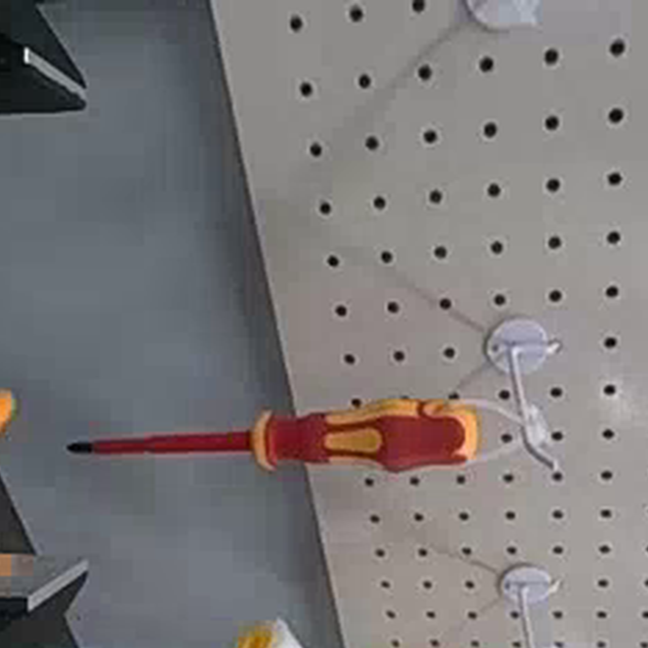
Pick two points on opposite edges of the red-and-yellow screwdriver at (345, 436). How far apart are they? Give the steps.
Actual span: about 15.6 cm
Edges: (150, 436), (477, 436)
Span in pixels = 477 - 150 = 327 px
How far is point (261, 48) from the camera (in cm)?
28.6
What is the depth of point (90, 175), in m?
0.35
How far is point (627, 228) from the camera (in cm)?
29.9
